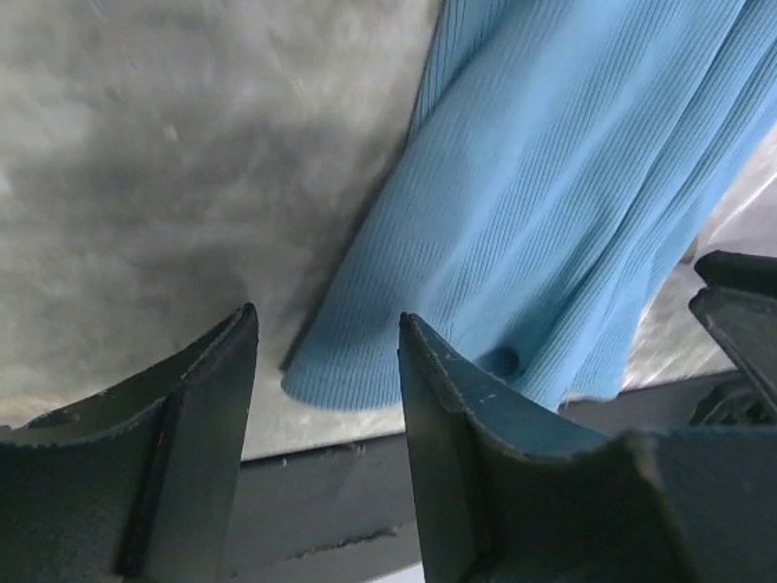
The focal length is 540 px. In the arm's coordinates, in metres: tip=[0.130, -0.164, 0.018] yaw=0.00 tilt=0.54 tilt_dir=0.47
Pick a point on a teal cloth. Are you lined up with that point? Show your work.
Teal cloth: pixel (607, 76)
Spot straight below the gripper: (317, 307)
Gap right in the image: about 0.082 m
Gap up in the image: about 0.056 m
Image right, in the arm's axes = (cos(yaw), sin(yaw)) = (cos(0.00), sin(0.00)) = (1.000, 0.000)
Image up, in the arm's axes = (-sin(yaw), cos(yaw)) = (0.000, 1.000)
Move = gap right * image right + gap up * image up = 0.082 * (1.000, 0.000) + 0.056 * (0.000, 1.000) = (0.082, 0.056) m
Goal = tip + move = (0.130, -0.164) + (0.082, 0.056) = (0.212, -0.108) m
Distance to move = sqrt(0.082^2 + 0.056^2) = 0.099 m
Lined up (within 0.02 m)? 0.099 >= 0.02, so no
